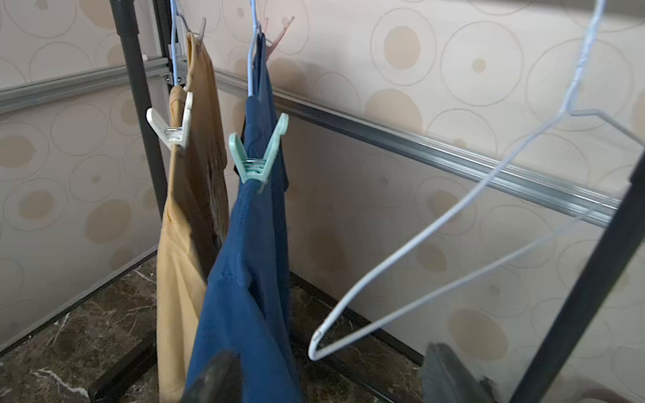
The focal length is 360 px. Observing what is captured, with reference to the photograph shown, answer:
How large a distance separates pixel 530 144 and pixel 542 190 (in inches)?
2.31

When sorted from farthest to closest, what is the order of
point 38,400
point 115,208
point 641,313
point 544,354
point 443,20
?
1. point 115,208
2. point 38,400
3. point 641,313
4. point 443,20
5. point 544,354

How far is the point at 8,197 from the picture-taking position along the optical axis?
2.204 ft

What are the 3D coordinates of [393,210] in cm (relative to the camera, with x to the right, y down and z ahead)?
(13.2, 1.2, 65.6)

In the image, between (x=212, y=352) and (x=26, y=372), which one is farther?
(x=26, y=372)

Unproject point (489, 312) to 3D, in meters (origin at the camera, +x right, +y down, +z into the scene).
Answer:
(0.292, 0.177, 0.632)

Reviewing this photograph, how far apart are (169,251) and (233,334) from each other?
96mm

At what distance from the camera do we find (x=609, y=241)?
249mm

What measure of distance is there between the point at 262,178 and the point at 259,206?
0.023 metres

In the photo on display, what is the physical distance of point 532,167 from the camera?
472 mm

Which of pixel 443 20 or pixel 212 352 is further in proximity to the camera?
pixel 443 20

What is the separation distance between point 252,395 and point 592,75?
0.460m

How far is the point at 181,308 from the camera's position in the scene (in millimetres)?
338

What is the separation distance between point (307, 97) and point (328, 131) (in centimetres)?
7.0

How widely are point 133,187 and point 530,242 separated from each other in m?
0.846

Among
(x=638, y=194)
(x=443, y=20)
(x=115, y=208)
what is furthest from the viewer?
(x=115, y=208)

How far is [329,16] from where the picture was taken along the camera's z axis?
0.541 m

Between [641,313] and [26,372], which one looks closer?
[641,313]

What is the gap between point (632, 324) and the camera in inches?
19.49

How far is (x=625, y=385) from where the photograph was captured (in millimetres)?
541

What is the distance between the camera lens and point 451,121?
0.507 m

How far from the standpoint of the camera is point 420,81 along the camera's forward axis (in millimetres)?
504

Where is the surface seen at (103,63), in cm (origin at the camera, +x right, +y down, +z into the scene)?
(-44.4, -26.5, 70.9)
